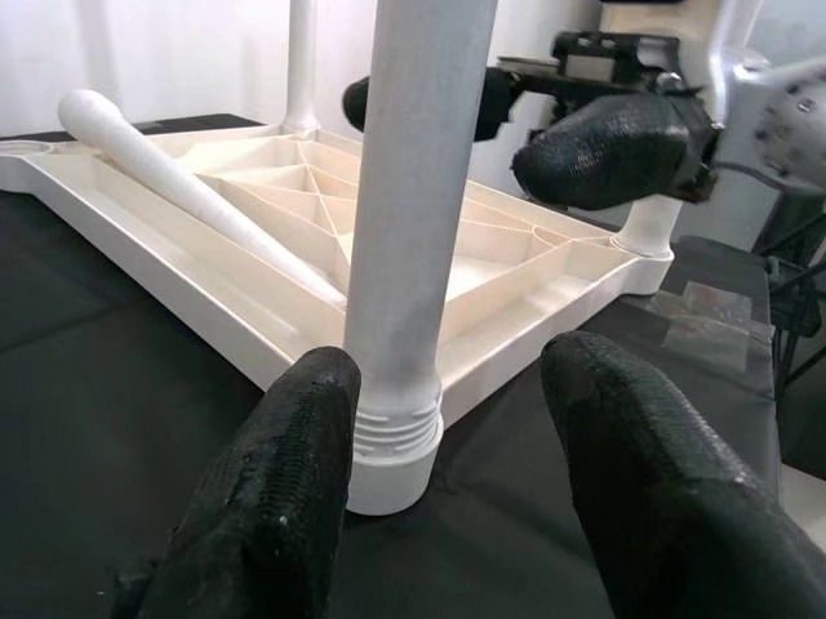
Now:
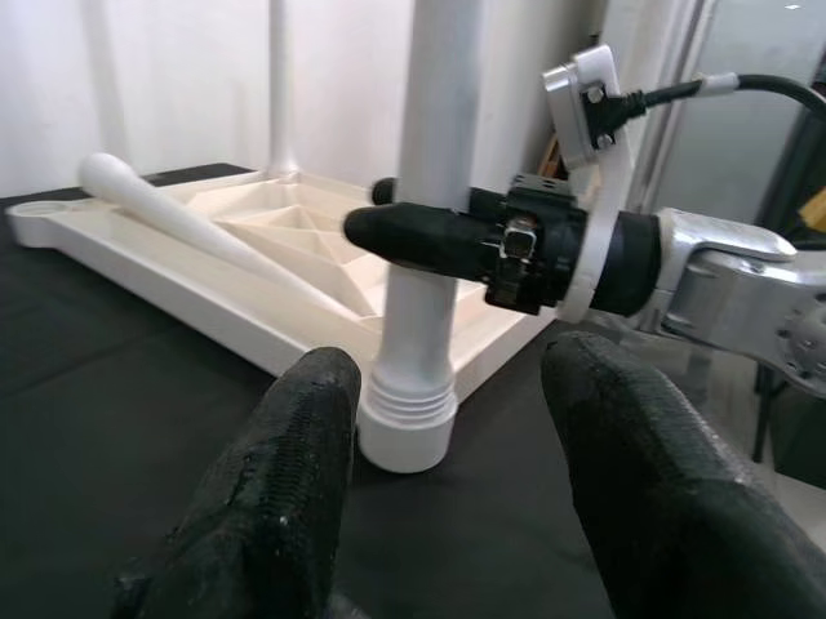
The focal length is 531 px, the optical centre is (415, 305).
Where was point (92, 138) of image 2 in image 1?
[78, 74]
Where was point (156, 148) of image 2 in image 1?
[154, 93]
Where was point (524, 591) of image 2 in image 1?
out of view
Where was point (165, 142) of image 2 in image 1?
[165, 86]
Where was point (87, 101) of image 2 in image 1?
[75, 32]
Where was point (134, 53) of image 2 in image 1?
out of view
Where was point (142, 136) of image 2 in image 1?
[139, 77]
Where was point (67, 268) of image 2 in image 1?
[40, 220]
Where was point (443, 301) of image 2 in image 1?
moved
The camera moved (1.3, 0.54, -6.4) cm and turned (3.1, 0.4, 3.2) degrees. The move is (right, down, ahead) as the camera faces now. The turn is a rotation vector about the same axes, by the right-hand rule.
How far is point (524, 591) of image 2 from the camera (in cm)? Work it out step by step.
In image 1: out of view, so can't triangulate
Depth by eye: about 25.8 cm
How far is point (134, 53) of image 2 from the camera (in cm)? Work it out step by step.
In image 1: out of view, so can't triangulate
Depth by eye: about 76.5 cm
